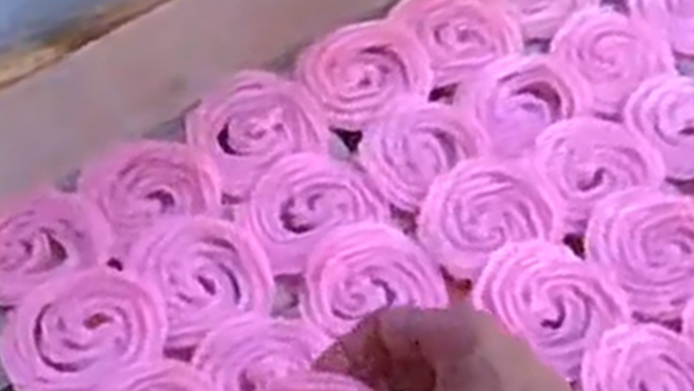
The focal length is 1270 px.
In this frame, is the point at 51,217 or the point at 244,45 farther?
the point at 244,45

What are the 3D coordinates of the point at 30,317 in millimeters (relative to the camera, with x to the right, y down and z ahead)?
(-157, 61, 622)

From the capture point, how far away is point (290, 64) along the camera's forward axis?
0.73 metres

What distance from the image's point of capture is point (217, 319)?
622 millimetres

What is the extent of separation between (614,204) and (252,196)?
191 millimetres

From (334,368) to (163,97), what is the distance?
33.5 cm

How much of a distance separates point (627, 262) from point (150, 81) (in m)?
0.33

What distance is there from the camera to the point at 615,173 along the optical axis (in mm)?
687

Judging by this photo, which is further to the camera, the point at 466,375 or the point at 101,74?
the point at 101,74

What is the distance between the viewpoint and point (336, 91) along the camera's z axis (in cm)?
71.9

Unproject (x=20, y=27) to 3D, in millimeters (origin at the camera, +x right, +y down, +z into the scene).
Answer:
(-238, -123, 920)

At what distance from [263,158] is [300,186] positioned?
27 millimetres

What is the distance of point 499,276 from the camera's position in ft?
2.09

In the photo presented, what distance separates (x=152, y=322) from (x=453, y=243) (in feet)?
0.52

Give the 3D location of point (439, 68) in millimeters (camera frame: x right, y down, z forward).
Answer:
(53, -73, 730)

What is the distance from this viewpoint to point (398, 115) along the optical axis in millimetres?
709

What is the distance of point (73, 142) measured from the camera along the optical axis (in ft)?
2.56

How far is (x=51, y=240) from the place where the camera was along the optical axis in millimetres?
649

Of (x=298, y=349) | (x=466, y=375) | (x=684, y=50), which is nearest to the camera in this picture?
(x=466, y=375)

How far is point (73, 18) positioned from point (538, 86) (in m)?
0.38

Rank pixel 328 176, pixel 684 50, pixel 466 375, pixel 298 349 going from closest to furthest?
pixel 466 375 < pixel 298 349 < pixel 328 176 < pixel 684 50

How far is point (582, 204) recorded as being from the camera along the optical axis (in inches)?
26.46
